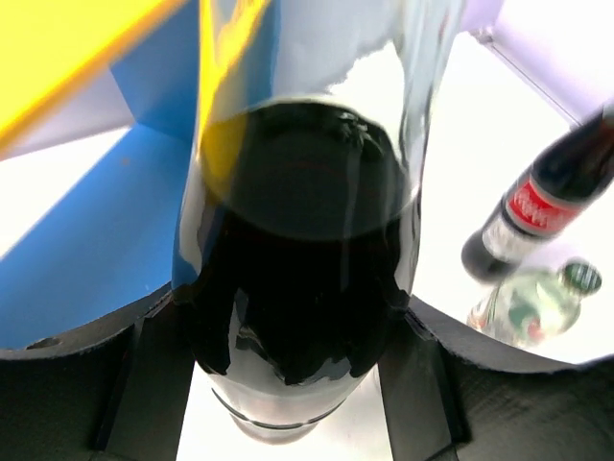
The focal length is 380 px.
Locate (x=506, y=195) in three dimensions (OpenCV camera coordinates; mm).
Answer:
(199, -37, 371)

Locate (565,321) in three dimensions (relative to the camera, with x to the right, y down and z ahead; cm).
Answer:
(21.7, 7.4, 31.0)

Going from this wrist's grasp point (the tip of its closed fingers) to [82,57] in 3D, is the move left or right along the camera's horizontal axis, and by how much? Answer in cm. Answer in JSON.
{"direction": "left", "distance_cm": 13.6}

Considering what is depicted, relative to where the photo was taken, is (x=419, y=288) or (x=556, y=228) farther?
(x=419, y=288)

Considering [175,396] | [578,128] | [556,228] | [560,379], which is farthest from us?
[556,228]

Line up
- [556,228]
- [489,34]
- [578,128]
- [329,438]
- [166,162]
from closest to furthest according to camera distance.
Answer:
[578,128] → [556,228] → [329,438] → [166,162] → [489,34]

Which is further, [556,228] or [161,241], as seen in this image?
[161,241]

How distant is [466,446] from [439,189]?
501 mm

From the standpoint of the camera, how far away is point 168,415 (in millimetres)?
104

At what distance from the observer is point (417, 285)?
457mm

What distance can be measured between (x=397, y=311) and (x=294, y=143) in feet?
0.18

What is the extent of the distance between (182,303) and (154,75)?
0.44 metres

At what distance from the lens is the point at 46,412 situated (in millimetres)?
57

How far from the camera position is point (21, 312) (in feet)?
1.39

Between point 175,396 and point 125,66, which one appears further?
point 125,66

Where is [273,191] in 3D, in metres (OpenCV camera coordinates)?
(-0.007, -0.009, 0.080)

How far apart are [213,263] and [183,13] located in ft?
1.18

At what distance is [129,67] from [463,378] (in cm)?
53.1

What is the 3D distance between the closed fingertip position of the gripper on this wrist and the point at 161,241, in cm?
36.8

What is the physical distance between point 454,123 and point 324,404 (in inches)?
22.77

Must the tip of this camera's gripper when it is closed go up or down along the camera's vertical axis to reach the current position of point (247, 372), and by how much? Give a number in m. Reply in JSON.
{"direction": "down", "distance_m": 0.020}

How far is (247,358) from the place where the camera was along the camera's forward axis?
0.10 m

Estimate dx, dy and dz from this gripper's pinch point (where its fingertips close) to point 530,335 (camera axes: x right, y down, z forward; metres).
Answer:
(0.206, 0.074, 0.182)

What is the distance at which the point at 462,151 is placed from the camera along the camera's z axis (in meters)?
0.57

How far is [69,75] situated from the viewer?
0.23 metres

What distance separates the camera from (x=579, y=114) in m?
0.64

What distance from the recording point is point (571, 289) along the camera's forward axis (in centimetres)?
28.3
